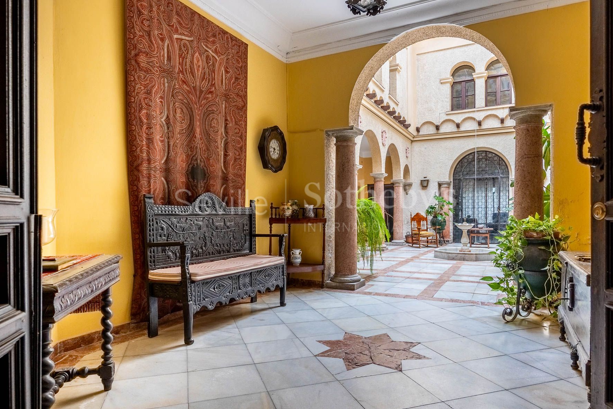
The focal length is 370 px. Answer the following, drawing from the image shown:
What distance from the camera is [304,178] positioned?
5.38m

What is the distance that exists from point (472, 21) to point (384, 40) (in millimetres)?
1063

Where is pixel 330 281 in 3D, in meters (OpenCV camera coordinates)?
(0.34, 1.07, 5.15)

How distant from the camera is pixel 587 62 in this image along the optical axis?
375 cm

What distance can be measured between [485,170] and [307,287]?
10630mm

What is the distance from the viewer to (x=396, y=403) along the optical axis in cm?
198

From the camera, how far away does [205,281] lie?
3147mm

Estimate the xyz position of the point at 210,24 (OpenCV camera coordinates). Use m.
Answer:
(-1.03, -1.95, 4.06)

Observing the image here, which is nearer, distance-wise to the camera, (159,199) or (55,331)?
(55,331)

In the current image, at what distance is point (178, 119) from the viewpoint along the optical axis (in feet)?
11.9

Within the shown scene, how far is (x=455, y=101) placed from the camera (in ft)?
44.0

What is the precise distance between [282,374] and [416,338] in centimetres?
124

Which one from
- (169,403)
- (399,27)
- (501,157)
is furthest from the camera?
(501,157)

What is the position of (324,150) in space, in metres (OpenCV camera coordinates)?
(0.25, -0.76, 5.25)

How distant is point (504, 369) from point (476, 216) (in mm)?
12158

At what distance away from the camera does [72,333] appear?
2.78 m

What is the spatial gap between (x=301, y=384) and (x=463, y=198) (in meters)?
12.9

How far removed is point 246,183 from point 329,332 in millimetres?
2217

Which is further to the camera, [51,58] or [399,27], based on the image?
[399,27]

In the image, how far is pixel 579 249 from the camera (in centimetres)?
380

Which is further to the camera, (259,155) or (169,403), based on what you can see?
(259,155)

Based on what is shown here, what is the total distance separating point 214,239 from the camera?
3985 millimetres

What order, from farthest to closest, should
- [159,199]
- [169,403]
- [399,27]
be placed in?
[399,27], [159,199], [169,403]
